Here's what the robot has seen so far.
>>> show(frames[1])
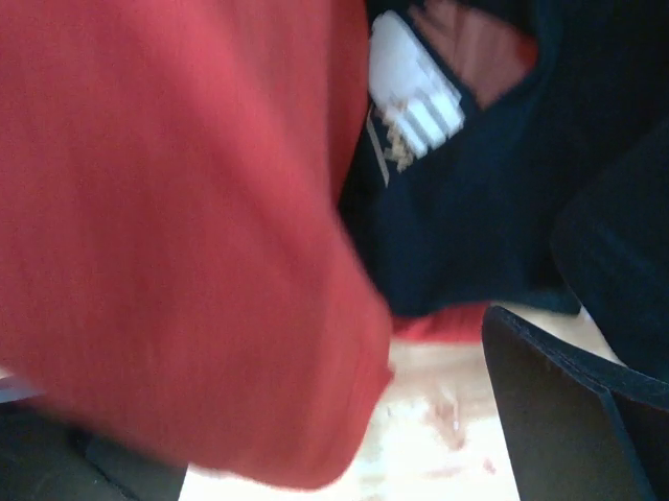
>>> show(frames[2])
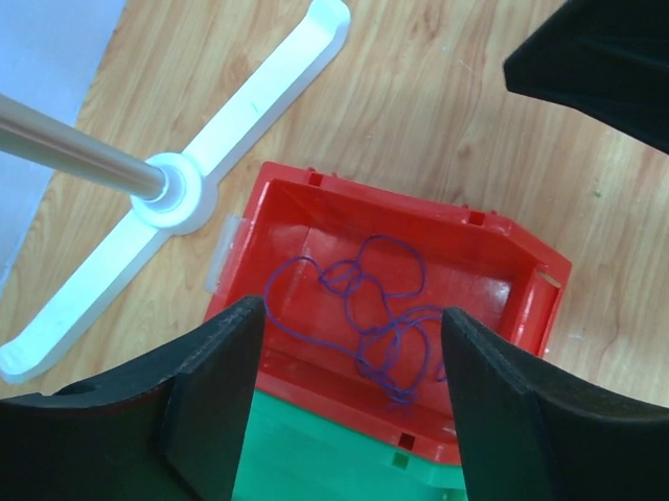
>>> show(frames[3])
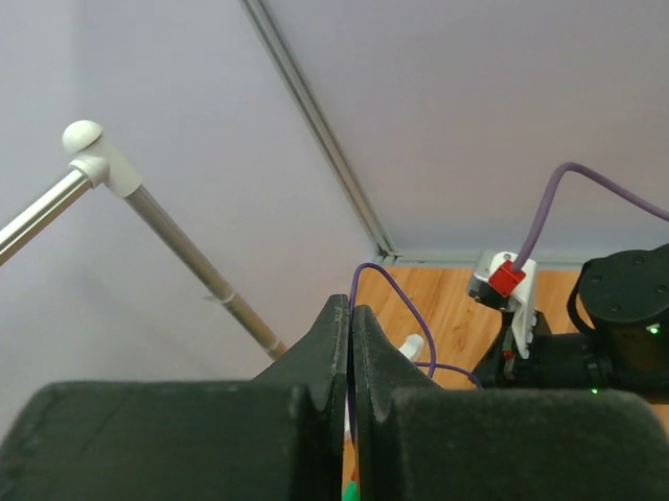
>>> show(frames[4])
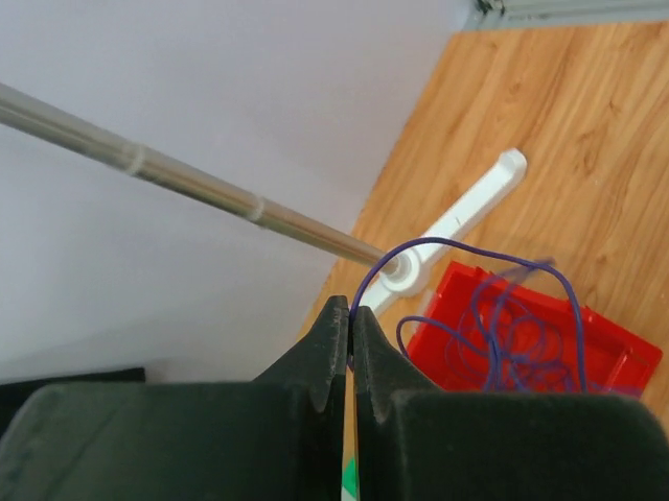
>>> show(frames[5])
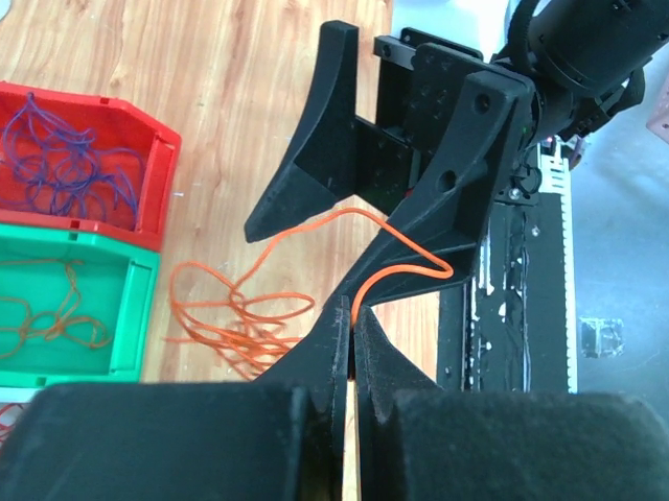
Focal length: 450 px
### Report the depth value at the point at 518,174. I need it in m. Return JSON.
{"estimate_m": 0.523}

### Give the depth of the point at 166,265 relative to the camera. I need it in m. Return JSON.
{"estimate_m": 0.449}

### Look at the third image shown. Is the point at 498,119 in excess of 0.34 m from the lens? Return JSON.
{"estimate": true}

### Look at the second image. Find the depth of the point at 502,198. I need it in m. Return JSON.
{"estimate_m": 0.296}

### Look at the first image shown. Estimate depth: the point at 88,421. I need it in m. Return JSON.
{"estimate_m": 0.076}

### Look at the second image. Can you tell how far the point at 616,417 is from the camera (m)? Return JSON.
{"estimate_m": 0.057}

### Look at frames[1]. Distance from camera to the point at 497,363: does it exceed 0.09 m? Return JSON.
{"estimate": true}

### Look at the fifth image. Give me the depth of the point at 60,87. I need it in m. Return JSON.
{"estimate_m": 0.472}

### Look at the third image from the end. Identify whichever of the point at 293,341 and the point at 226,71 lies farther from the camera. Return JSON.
{"estimate": "point at 293,341"}

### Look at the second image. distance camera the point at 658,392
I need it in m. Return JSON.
{"estimate_m": 0.250}

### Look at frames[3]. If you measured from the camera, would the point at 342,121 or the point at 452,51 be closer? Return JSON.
{"estimate": "point at 452,51"}

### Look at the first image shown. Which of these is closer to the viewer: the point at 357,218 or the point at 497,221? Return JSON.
{"estimate": "point at 497,221"}

